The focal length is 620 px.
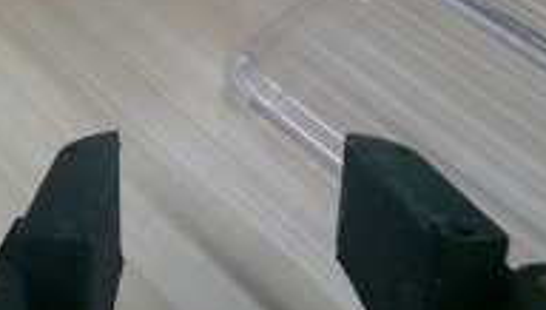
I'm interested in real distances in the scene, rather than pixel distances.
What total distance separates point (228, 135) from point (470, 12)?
88mm

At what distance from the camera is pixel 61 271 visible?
0.070 m

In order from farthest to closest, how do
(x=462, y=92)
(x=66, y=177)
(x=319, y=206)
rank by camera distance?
(x=462, y=92) → (x=319, y=206) → (x=66, y=177)

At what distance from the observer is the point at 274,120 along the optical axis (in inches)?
7.13

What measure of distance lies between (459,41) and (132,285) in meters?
0.125

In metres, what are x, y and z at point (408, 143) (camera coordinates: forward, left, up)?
(0.182, -0.037, 0.003)

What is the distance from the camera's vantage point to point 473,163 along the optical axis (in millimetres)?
181

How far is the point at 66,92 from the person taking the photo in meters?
0.178

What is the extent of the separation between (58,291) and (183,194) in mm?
97

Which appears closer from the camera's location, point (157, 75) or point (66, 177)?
point (66, 177)

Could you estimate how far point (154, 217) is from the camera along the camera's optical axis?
0.163 metres

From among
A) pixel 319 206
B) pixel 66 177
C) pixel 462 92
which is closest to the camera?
pixel 66 177

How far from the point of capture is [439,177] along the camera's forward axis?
89 millimetres

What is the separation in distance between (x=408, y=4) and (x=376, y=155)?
0.127 meters

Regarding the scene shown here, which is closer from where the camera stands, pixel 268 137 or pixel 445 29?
pixel 268 137

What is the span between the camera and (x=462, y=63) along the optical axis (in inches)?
7.77

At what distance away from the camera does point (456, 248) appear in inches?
2.95

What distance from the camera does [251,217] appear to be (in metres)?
0.166

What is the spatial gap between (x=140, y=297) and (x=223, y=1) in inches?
3.95

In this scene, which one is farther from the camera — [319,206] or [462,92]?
[462,92]

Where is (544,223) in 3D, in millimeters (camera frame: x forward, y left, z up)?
(175, -70, -18)

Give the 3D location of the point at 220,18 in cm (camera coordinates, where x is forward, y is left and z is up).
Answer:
(19.8, 1.7, 4.4)
